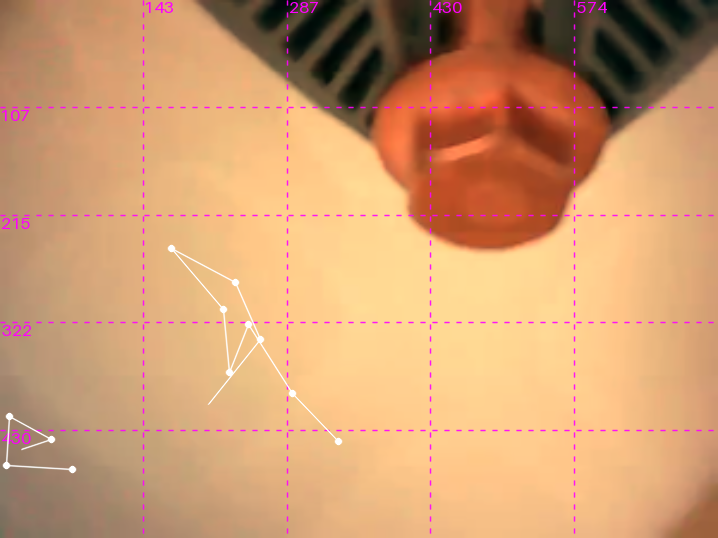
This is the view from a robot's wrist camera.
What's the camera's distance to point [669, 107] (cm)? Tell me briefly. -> About 17.9 cm from the camera.
